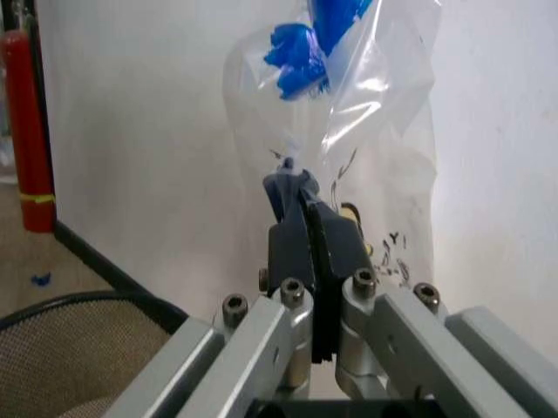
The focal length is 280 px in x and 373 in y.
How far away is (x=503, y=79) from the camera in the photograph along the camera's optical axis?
1.009 feet

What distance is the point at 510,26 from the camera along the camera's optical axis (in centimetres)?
29.7

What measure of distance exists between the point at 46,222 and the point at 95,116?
41.6cm

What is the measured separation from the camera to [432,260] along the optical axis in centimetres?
36.5

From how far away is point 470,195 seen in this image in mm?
341

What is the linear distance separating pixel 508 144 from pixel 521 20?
9.4 cm

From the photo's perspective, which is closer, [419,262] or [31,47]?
[419,262]

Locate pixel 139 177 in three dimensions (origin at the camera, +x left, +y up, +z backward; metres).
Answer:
(0.299, 0.055, -0.630)

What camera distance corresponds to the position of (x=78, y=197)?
0.78 meters

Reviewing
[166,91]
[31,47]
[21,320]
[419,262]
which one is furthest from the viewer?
[31,47]

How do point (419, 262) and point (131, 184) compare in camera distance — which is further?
point (131, 184)

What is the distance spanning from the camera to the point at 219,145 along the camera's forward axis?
0.51m

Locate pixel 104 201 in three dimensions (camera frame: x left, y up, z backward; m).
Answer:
(0.430, 0.016, -0.716)

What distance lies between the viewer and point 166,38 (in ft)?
1.72

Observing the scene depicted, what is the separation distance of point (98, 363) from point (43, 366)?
0.05 m

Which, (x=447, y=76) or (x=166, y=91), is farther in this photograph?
(x=166, y=91)

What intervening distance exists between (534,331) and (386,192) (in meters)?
0.21

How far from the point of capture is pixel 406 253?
1.184 ft

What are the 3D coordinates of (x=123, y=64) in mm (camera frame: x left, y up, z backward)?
(315, 228, -591)

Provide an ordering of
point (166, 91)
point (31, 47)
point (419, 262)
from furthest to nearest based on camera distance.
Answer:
point (31, 47)
point (166, 91)
point (419, 262)

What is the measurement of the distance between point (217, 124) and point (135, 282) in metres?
0.41

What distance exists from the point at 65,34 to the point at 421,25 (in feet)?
2.50

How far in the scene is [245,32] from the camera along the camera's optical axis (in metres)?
0.45
